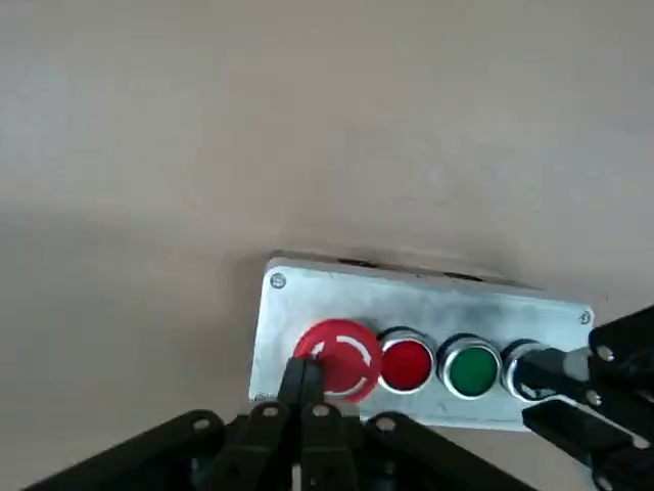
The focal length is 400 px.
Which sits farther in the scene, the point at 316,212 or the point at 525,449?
the point at 525,449

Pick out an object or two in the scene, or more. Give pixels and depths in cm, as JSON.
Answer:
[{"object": "large red cap", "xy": [337, 357], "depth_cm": 16.6}]

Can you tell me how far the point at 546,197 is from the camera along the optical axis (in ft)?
0.849

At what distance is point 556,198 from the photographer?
0.852ft

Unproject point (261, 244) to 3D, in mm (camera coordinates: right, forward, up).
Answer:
(-41, 239, 4)

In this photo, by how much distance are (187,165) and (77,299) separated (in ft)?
0.332

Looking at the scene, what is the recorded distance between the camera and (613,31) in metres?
0.251

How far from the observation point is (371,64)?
0.771ft

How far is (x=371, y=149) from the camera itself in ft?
0.791

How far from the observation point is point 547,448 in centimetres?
28.1

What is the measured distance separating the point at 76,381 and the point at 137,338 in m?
0.044

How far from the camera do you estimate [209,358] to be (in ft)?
0.796

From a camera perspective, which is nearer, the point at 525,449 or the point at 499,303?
the point at 499,303

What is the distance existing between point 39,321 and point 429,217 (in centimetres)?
24.1

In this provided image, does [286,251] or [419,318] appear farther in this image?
[286,251]

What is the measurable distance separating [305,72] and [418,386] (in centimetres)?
18.2

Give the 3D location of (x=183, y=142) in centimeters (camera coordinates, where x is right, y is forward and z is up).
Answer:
(-8.3, 22.7, 6.2)

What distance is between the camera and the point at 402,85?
0.239 m
